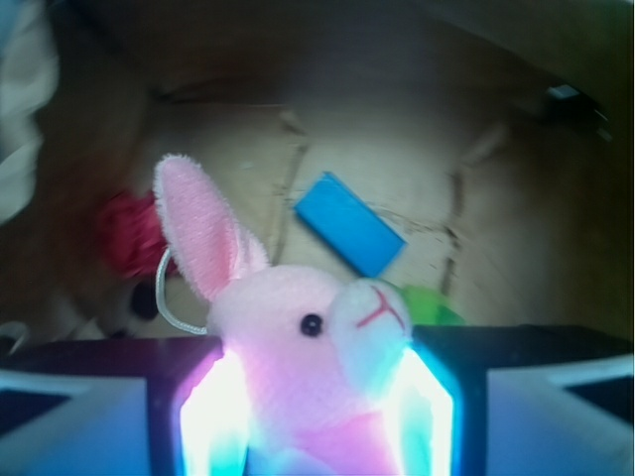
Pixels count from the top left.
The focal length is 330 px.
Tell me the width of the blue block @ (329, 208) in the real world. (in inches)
1.2 inches, roughly.
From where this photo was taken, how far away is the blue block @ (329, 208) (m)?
It's about 0.187 meters away.
